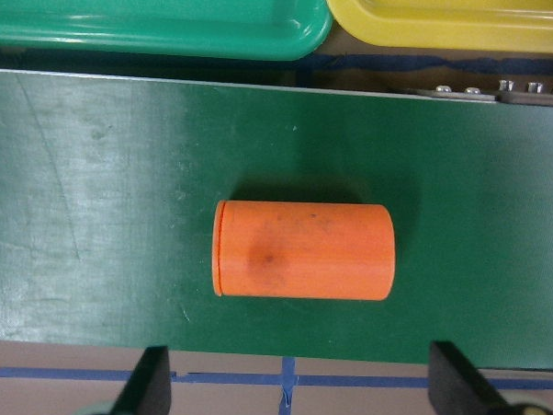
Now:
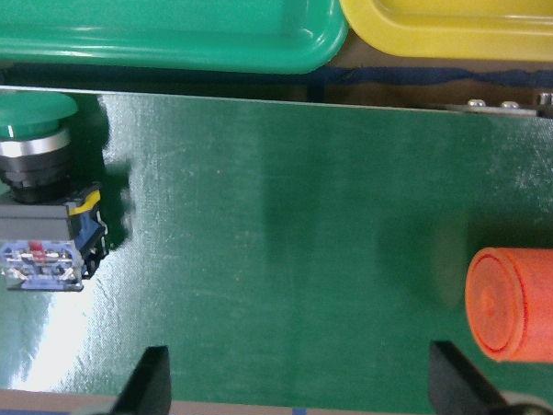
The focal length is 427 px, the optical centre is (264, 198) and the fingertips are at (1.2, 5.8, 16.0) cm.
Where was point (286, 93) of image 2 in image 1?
[278, 78]
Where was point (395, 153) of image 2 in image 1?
[376, 133]
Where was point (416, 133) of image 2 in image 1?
[390, 116]
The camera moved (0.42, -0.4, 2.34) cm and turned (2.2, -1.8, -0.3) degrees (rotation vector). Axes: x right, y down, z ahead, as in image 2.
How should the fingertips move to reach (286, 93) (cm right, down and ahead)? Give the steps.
In image 1: (278, 78)
Lens distortion: small
Without the rotation = (278, 78) rotated by (-2.2, 1.8, 0.3) degrees = (292, 95)
Parallax in x = 292 - 286 = 6 px, too small to triangulate
Depth ≈ 24.5 cm
Right of the camera = (x - centre x) · depth / focal length = (286 - 264) · 24.5 / 427 = 1.3 cm
Down from the camera = (y - centre y) · depth / focal length = (93 - 198) · 24.5 / 427 = -6.0 cm
Offset = (right, down, depth) - fingertips = (1.3, -6.0, 24.5) - (1.2, 5.8, 16.0) = (0.1, -11.8, 8.5) cm
Would the fingertips close on that exact spot? no
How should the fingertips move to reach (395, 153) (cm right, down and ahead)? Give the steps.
In image 1: (376, 133)
Lens distortion: small
Without the rotation = (376, 133) rotated by (-2.2, 1.8, 0.3) degrees = (390, 150)
Parallax in x = 390 - 395 = -5 px, too small to triangulate
Depth ≈ 18.2 cm
Right of the camera = (x - centre x) · depth / focal length = (395 - 264) · 18.2 / 427 = 5.6 cm
Down from the camera = (y - centre y) · depth / focal length = (153 - 198) · 18.2 / 427 = -1.9 cm
Offset = (right, down, depth) - fingertips = (5.6, -1.9, 18.2) - (1.2, 5.8, 16.0) = (4.4, -7.7, 2.2) cm
Would the fingertips close on that exact spot? no
